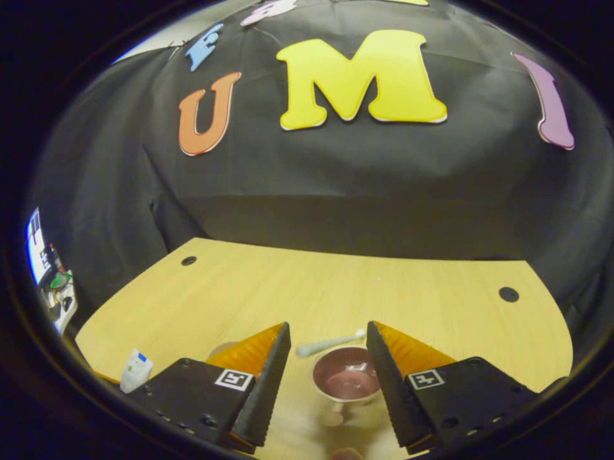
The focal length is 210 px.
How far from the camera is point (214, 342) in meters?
0.268

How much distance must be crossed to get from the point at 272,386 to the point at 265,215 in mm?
464

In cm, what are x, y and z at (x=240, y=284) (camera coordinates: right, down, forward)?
(-14.7, 13.3, 41.6)

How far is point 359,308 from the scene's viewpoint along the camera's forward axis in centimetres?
31.7

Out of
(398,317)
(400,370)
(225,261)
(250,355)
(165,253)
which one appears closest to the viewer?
(400,370)

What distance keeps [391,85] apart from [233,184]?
0.455 metres

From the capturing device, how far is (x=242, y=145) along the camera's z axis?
0.461 meters

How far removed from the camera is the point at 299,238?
1.676ft

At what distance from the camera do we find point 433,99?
248 millimetres

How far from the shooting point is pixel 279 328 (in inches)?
5.01

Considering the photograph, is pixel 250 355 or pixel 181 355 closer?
pixel 250 355

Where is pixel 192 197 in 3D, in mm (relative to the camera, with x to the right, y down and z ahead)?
(-380, -123, 589)

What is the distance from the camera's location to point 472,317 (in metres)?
0.229

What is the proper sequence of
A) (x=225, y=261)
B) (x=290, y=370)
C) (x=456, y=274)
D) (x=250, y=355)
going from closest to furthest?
1. (x=250, y=355)
2. (x=290, y=370)
3. (x=456, y=274)
4. (x=225, y=261)

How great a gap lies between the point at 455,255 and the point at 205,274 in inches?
23.94

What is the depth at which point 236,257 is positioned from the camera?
0.534m

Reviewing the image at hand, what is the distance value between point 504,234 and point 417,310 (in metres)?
0.295

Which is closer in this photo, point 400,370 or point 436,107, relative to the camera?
point 400,370

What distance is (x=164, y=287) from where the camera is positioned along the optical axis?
0.415 metres

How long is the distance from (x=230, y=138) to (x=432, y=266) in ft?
1.998

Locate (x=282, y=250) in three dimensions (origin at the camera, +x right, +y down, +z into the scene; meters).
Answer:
(-0.066, 0.061, 0.543)

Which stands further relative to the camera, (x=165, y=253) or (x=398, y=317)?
(x=165, y=253)

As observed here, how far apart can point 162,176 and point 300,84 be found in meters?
0.640
